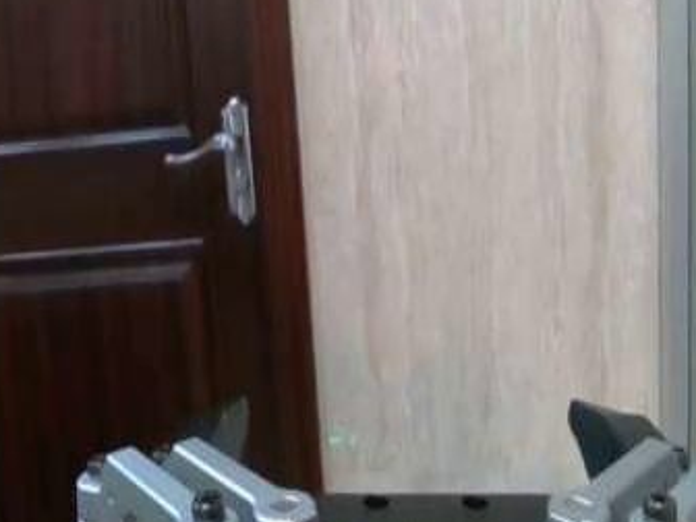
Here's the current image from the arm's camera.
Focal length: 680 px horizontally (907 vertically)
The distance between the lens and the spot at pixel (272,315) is 1002 millimeters.
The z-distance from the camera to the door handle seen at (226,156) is 1080 millimeters.
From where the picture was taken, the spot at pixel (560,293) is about 961 millimeters away.
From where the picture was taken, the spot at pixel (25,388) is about 1190 millimeters away.
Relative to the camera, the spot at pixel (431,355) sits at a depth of 998 millimeters.
